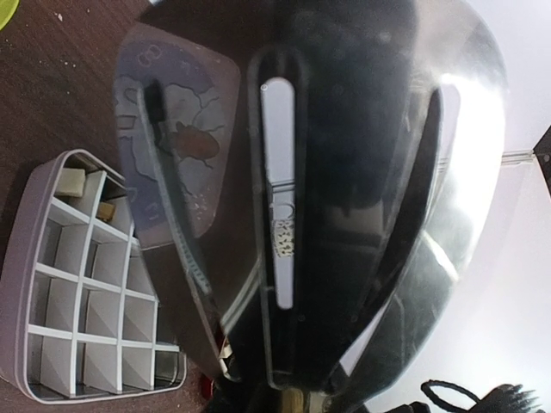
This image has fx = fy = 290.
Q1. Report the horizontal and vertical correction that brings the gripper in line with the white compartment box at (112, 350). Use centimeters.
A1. Adjust 14.0 centimetres left and 9.1 centimetres down.

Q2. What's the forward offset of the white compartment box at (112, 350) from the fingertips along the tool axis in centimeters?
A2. I'd say 6.2 centimetres.

